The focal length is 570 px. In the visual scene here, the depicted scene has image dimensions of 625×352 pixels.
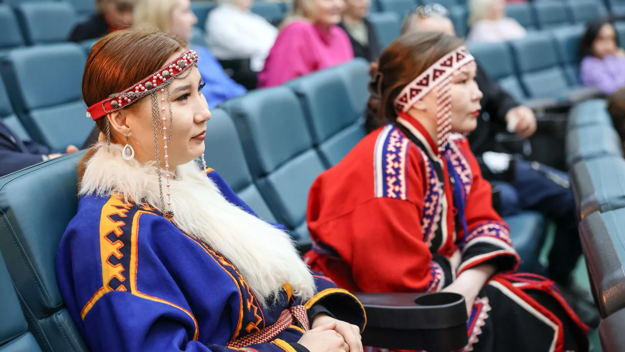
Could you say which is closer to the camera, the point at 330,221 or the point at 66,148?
the point at 330,221

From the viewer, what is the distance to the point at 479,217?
1.56 m

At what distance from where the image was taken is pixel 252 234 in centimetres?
104

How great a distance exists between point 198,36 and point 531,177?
7.57 feet

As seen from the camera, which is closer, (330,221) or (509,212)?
(330,221)

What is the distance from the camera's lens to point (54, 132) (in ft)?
7.84

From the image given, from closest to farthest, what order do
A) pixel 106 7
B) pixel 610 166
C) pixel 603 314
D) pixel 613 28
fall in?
pixel 603 314 → pixel 610 166 → pixel 106 7 → pixel 613 28

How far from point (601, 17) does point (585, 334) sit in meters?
5.94

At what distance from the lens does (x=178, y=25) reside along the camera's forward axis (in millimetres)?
2383

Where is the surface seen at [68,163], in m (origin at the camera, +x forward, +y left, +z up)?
(1.01, 0.43, 0.02)

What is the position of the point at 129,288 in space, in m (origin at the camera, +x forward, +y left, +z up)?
(0.84, 0.27, -0.16)

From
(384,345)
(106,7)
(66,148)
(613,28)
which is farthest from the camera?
(613,28)

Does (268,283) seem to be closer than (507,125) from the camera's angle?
Yes

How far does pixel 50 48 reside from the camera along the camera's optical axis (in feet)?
8.13

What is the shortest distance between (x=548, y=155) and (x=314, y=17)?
1.52 m

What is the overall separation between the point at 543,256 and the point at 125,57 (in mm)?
2252

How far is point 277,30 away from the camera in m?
4.19

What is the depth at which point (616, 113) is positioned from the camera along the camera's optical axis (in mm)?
2201

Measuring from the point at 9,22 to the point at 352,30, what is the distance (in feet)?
6.55

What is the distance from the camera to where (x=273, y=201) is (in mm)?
1733

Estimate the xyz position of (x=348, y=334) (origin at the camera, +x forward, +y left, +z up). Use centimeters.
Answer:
(108, -7, -30)

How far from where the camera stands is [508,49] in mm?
4219

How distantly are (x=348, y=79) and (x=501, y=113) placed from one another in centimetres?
76
